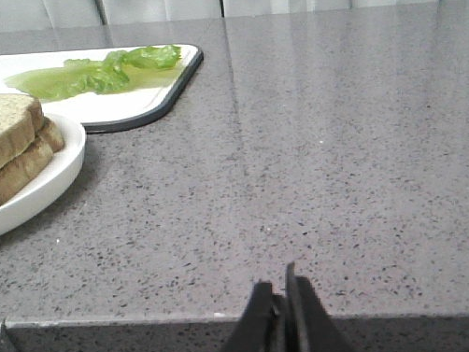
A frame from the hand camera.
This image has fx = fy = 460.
To land on the white plate at column 63, row 170, should the thick bread at column 10, row 117 move up or down on screen? Answer: Down.
If the goal is alignment with the white plate at column 63, row 170, is the correct sideways move for the gripper right or left? Answer: Left.
Is your hand currently to the right of the thick bread at column 10, row 117? Yes or no? Answer: Yes.
